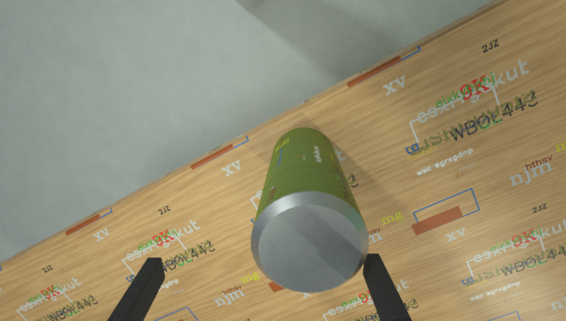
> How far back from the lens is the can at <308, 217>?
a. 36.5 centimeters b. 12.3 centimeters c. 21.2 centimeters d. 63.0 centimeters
b
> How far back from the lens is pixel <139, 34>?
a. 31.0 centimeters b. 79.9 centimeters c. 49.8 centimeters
b
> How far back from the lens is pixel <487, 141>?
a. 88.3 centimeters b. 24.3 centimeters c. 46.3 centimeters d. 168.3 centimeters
b
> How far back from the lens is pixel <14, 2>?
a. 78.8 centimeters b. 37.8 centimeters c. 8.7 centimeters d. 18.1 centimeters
a
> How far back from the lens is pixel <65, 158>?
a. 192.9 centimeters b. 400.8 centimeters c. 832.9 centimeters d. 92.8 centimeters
d
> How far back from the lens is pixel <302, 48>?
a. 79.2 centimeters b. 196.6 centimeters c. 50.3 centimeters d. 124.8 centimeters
a
